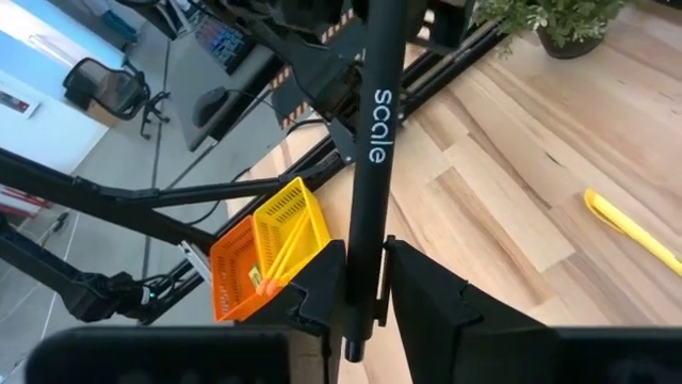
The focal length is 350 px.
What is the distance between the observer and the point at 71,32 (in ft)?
14.842

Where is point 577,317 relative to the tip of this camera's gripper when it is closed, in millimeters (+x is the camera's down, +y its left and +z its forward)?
(97, -215, 213)

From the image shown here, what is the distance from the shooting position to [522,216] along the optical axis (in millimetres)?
390

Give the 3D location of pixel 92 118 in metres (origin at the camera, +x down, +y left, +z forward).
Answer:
(-1.041, 3.388, 4.706)

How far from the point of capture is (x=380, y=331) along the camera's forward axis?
43.3cm

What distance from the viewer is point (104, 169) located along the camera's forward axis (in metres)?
4.290

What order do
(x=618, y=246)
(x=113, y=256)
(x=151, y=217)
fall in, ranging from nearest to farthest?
(x=618, y=246) < (x=151, y=217) < (x=113, y=256)

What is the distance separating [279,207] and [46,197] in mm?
324

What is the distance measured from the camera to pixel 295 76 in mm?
466

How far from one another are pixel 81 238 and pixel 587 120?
180.33 inches

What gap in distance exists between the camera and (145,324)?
739 millimetres

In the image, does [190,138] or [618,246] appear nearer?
[618,246]

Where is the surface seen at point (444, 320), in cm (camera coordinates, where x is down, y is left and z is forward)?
(2.4, -2.0, 6.6)

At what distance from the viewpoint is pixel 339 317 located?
85 millimetres

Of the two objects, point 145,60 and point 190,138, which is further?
point 145,60

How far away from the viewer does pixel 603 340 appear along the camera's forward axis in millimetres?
35

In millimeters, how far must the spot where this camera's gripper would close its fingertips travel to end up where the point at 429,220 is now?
367

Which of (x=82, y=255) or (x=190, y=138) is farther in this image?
(x=82, y=255)

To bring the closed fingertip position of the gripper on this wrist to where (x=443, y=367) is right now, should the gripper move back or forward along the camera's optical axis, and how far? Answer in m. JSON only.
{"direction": "back", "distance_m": 0.041}

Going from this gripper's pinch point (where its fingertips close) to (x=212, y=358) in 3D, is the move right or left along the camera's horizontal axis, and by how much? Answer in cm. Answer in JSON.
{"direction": "left", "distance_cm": 2.4}

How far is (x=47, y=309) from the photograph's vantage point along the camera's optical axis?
10.514 feet

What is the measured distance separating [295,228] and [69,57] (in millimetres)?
5451

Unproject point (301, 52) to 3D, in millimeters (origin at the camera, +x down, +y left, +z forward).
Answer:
(-188, 49, 458)

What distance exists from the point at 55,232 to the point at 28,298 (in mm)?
977

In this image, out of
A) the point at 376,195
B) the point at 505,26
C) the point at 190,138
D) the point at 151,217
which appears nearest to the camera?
the point at 376,195

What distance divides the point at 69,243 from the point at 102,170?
3.261 feet

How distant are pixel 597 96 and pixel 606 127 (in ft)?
0.146
